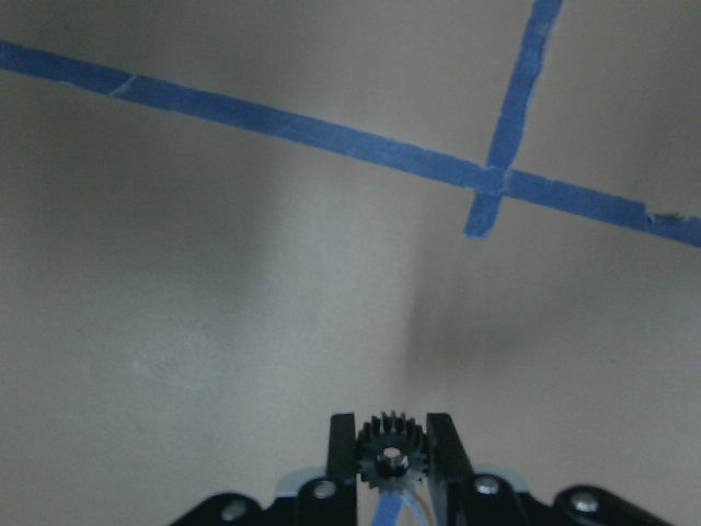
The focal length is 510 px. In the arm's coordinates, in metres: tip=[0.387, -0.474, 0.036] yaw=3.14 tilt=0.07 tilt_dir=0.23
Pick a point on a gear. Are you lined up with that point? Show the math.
Gear: pixel (392, 459)
Where the gripper would land: (390, 446)
Gap right in the image ~ 0.001 m
Gap up in the image ~ 0.000 m
Image right, in the arm's axes = (cos(yaw), sin(yaw)) = (cos(3.14), sin(3.14)) = (-1.000, 0.002)
Image up, in the arm's axes = (-sin(yaw), cos(yaw)) = (-0.002, -1.000)
Move = gap right * image right + gap up * image up = 0.001 * (-1.000, 0.002) + 0.000 * (-0.002, -1.000) = (-0.001, 0.000) m
New position = tip + move = (0.387, -0.474) + (-0.001, 0.000) = (0.386, -0.474) m
Distance to move = sqrt((-0.001)**2 + 0.000**2) = 0.001 m
Lined up (within 0.02 m)? 0.001 < 0.02, so yes
